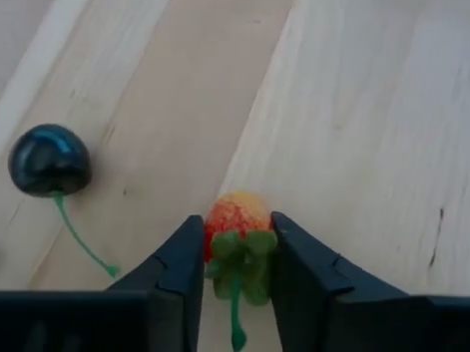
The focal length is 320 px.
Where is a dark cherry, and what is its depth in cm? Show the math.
Pixel: (50, 168)
Edges: (44, 125), (53, 193)
Apparent size = √((53 − 44)² + (193 − 125)²) = 69 px
True size ≈ 2.1 cm
Depth = focal length × true size ÷ apparent size = 320 × 2.1 ÷ 69 = 9.7 cm
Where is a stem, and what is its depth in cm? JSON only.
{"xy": [113, 270], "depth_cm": 10.3}
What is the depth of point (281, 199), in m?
0.105
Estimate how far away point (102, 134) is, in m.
0.113
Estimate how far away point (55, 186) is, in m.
0.098
